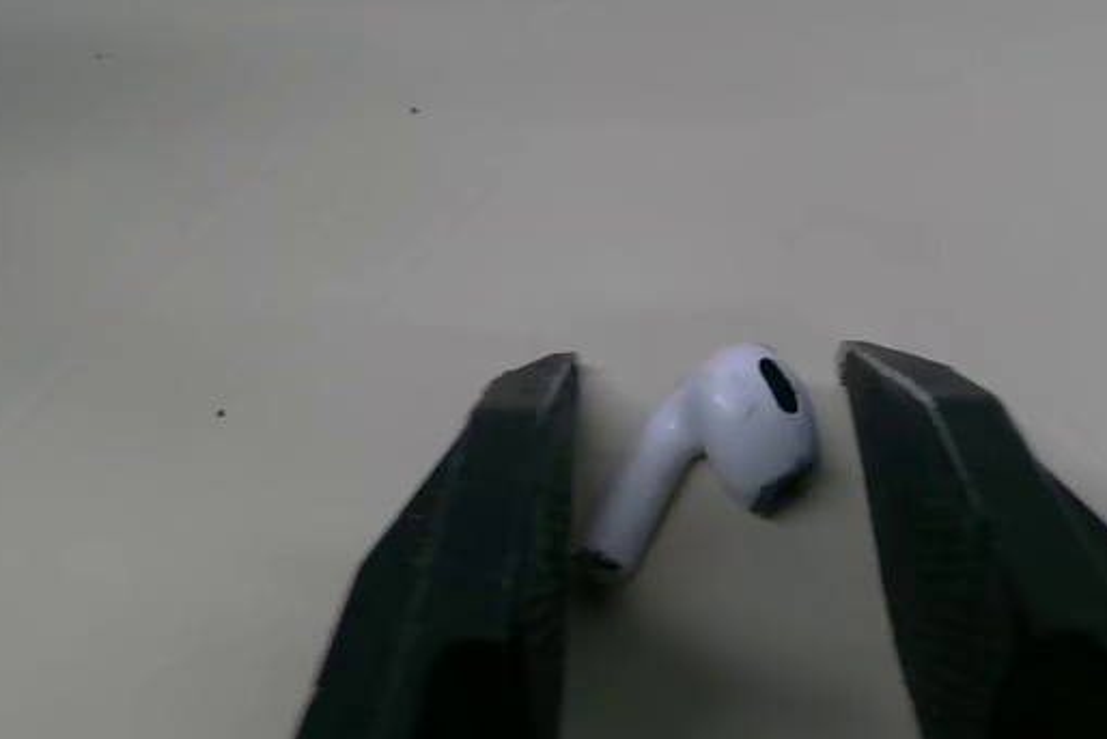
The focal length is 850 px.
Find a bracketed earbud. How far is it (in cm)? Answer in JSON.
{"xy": [733, 431], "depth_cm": 9.1}
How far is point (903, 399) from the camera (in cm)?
7.8
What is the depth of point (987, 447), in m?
0.069
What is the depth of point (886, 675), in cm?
8.2
